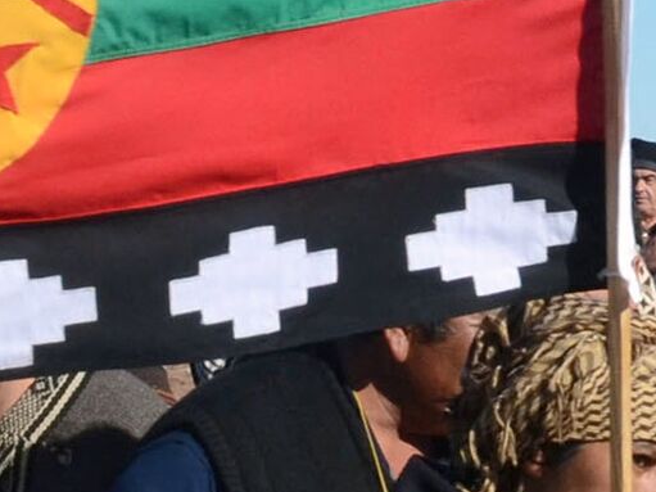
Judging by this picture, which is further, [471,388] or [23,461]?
[23,461]

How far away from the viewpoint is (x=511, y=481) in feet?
10.6

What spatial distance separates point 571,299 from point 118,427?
1.09 metres

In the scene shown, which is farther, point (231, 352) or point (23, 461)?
point (23, 461)

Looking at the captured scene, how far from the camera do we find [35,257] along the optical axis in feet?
12.1

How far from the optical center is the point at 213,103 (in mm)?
3660

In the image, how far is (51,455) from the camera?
4309 millimetres

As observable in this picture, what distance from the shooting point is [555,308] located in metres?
3.45

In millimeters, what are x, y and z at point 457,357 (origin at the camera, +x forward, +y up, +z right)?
(3769, -158, 184)

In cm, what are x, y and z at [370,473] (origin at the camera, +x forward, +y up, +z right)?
(376, -32, 6)

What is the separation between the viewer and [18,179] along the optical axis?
372cm

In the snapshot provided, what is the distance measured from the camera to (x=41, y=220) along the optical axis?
3712 mm

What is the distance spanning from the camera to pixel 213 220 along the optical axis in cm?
363

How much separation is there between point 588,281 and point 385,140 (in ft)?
1.12

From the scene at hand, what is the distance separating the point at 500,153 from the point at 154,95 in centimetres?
49

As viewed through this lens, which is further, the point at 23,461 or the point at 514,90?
the point at 23,461

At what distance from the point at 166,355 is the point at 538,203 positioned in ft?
1.78

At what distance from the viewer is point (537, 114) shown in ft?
11.6

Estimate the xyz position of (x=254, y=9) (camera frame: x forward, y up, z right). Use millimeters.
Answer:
(3669, 323, -99)

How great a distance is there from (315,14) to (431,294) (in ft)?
1.37

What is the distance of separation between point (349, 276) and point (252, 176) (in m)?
0.19
